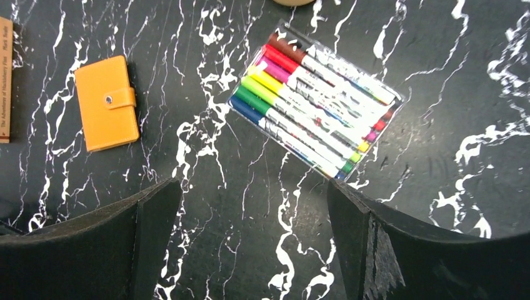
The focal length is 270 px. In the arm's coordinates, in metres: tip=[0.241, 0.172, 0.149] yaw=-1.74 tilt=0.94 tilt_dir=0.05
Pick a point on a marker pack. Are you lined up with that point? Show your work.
Marker pack: at (308, 98)
Spot straight below the gripper: (295, 173)
Offset right in the image: about 0.017 m
Offset up in the image: about 0.074 m
Image right, in the arm's axes = (cos(yaw), sin(yaw)) = (cos(-1.74), sin(-1.74)) = (-0.168, -0.986)
Image up, in the arm's axes = (-sin(yaw), cos(yaw)) = (0.986, -0.168)
Move = offset right * image right + offset up * image up = 0.017 * (-0.168, -0.986) + 0.074 * (0.986, -0.168) = (0.070, -0.029) m
Target = tip + move = (0.241, 0.172) + (0.070, -0.029) = (0.311, 0.143) m
Distance to move = sqrt(0.070^2 + (-0.029)^2) = 0.076 m
Lined up (within 0.02 m)? 0.076 >= 0.02, so no
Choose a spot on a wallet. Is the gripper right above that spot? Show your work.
Wallet: at (105, 92)
Spot straight below the gripper: (295, 173)
Offset right in the image: about -0.226 m
Offset up in the image: about 0.098 m
Image right, in the arm's axes = (cos(yaw), sin(yaw)) = (cos(-1.74), sin(-1.74)) = (-0.168, -0.986)
Image up, in the arm's axes = (-sin(yaw), cos(yaw)) = (0.986, -0.168)
Move = offset right * image right + offset up * image up = -0.226 * (-0.168, -0.986) + 0.098 * (0.986, -0.168) = (0.135, 0.206) m
Target = tip + move = (0.241, 0.172) + (0.135, 0.206) = (0.376, 0.378) m
Distance to move = sqrt(0.135^2 + 0.206^2) = 0.246 m
Lined up (within 0.02 m)? 0.246 >= 0.02, so no
